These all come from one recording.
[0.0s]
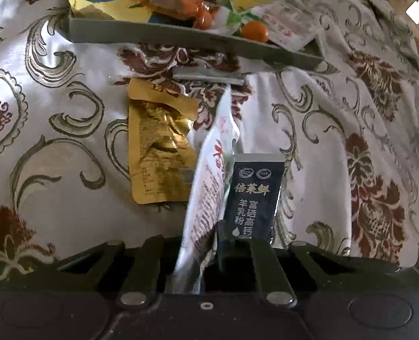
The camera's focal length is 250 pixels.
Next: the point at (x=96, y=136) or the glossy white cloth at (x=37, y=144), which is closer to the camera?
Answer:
glossy white cloth at (x=37, y=144)
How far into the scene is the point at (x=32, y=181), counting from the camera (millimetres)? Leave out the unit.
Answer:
129
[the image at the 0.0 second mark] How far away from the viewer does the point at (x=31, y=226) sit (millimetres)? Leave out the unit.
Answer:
120
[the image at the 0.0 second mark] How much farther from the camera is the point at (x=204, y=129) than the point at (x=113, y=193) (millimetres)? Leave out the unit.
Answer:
72
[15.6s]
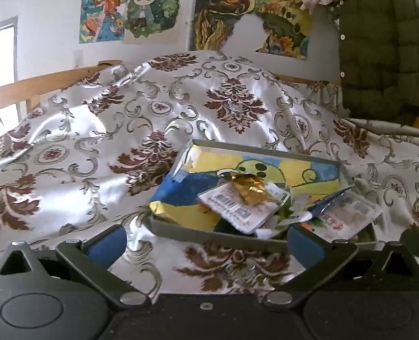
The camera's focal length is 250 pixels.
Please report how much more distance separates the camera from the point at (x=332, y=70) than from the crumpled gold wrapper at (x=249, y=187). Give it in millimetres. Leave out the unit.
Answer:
619
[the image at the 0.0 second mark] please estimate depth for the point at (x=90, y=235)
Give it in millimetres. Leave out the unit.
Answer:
130
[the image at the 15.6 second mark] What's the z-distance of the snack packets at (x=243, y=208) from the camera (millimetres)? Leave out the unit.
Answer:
364
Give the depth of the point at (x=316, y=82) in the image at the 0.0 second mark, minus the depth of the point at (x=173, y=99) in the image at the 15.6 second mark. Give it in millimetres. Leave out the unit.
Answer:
-353
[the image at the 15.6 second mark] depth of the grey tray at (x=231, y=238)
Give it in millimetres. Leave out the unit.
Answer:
338
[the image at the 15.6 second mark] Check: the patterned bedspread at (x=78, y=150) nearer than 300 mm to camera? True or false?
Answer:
False
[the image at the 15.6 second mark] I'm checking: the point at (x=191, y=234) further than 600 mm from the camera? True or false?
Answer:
False
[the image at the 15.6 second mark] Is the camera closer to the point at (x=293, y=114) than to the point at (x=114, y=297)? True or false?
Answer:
False
